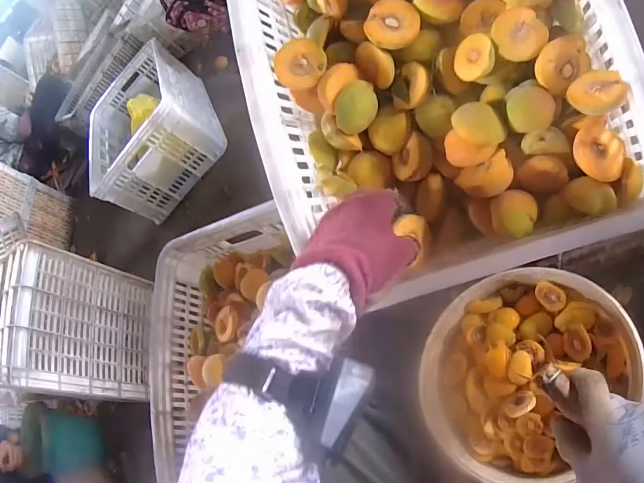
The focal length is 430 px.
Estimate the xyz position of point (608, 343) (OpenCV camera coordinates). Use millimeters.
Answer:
(323, 113, 404)

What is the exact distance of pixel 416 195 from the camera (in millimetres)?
482

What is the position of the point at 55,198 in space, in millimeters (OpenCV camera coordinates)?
(-1209, -227, 1648)

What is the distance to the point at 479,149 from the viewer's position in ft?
1.232

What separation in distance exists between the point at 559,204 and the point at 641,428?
223mm

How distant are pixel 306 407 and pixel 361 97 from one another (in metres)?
0.310

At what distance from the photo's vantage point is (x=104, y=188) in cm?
107.8

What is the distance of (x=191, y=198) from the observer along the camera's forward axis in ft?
4.168

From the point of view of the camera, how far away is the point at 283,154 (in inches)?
17.11

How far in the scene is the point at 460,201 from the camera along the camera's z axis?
448mm

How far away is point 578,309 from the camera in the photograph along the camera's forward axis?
431 millimetres

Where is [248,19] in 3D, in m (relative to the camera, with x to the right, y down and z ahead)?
(-0.096, -0.240, 0.426)

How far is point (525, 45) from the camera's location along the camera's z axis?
335 millimetres

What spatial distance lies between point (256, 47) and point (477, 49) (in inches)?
8.98

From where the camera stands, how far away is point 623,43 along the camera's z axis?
0.279 meters

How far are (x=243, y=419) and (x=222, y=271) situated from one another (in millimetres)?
536

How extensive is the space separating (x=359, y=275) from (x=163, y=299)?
0.540 m

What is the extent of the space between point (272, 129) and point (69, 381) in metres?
0.693
